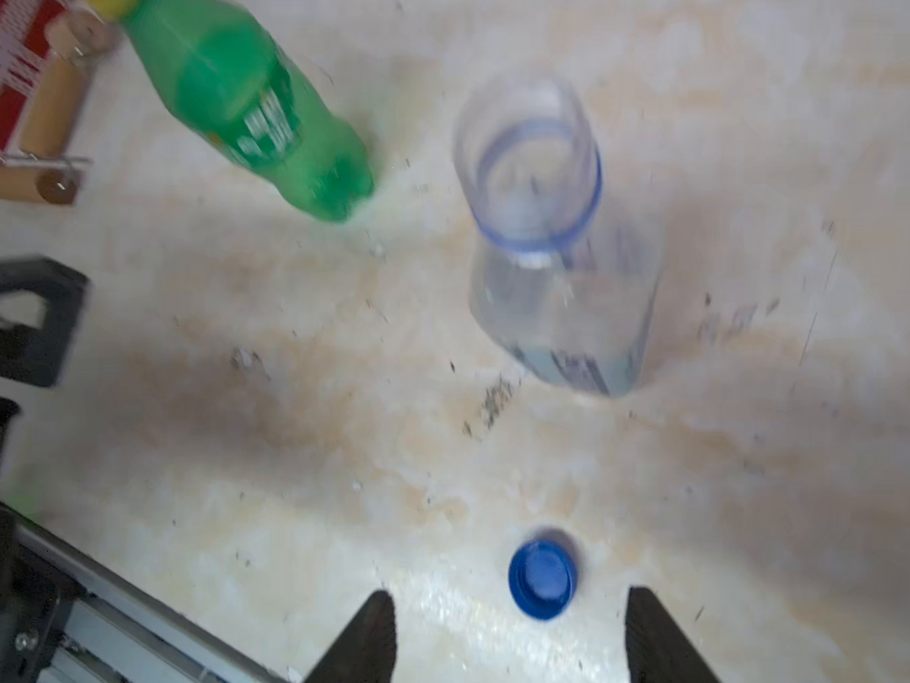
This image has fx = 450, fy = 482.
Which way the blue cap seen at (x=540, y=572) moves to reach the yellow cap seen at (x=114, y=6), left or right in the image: left.
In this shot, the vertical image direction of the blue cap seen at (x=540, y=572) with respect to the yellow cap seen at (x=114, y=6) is down.
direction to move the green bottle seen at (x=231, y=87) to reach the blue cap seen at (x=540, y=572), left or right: right
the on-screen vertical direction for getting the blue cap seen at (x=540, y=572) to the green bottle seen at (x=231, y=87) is up
